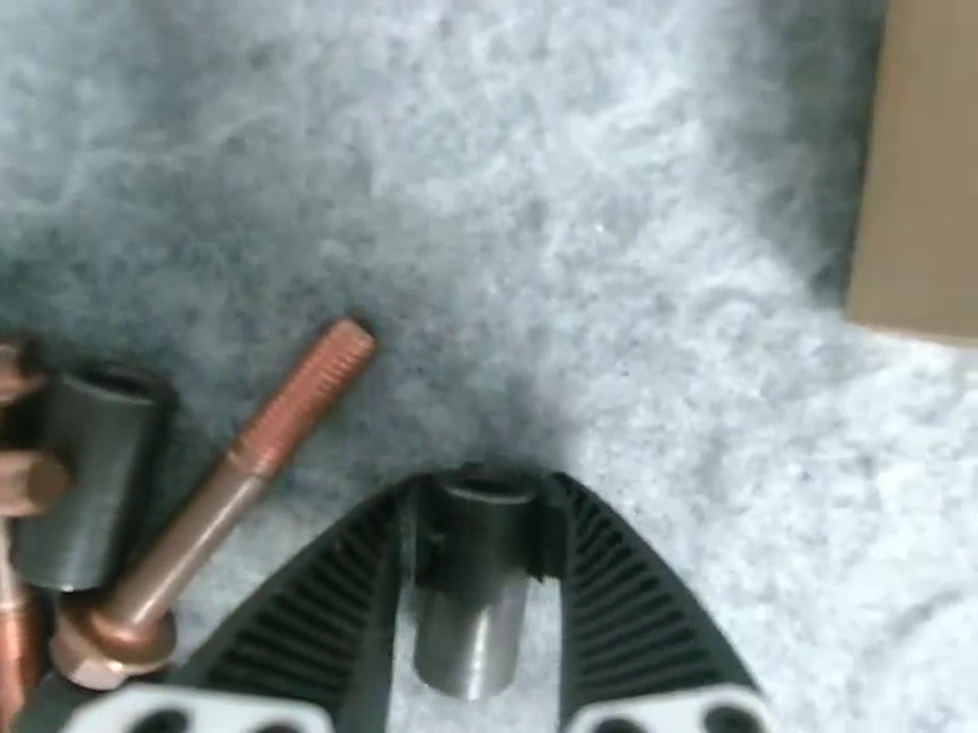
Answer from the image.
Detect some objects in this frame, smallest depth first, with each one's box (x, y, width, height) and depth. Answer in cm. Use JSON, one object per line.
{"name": "brown cardboard box", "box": [847, 0, 131, 345], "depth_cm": 8.8}
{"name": "copper bolt", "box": [0, 450, 72, 68], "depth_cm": 9.8}
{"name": "copper bolt", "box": [0, 336, 46, 70], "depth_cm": 10.7}
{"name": "copper bolt", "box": [50, 319, 326, 370], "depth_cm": 11.3}
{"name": "copper bolt", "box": [0, 519, 43, 214], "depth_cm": 12.1}

